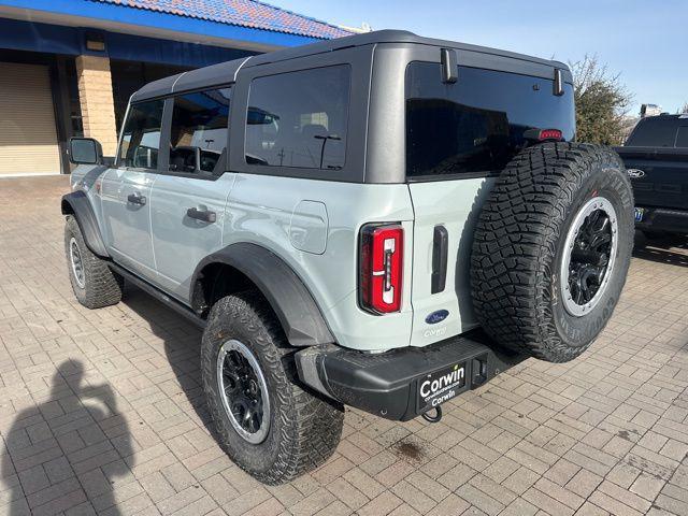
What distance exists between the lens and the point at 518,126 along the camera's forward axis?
2.58 metres

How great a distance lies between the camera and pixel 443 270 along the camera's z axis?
2139 millimetres

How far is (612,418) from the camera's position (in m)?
3.17

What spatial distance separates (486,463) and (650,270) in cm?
520

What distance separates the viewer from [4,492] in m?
2.49

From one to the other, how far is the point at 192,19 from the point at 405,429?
408 inches

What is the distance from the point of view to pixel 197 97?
3.08 metres

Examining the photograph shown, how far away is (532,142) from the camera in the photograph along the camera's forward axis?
104 inches

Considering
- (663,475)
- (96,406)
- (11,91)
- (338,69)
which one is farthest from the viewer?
(11,91)

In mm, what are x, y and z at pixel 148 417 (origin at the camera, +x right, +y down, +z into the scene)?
(-1220, 998, 3143)

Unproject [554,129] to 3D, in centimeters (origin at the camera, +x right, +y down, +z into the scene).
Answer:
(118, -72, 282)

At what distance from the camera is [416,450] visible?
284 cm

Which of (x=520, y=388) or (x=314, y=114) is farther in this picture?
(x=520, y=388)

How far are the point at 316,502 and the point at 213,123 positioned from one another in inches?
83.7

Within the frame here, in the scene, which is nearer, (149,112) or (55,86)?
(149,112)

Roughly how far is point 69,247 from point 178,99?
2652 millimetres

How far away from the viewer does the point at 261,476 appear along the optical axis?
8.23 feet

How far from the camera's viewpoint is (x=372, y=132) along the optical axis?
1.99 m

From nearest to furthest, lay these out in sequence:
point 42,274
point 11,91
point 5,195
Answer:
point 42,274 < point 5,195 < point 11,91

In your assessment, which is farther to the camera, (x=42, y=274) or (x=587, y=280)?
(x=42, y=274)

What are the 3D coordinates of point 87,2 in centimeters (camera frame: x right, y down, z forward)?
(-471, -469, 923)

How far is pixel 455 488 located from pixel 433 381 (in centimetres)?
83

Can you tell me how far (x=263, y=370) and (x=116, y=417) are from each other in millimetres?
1411
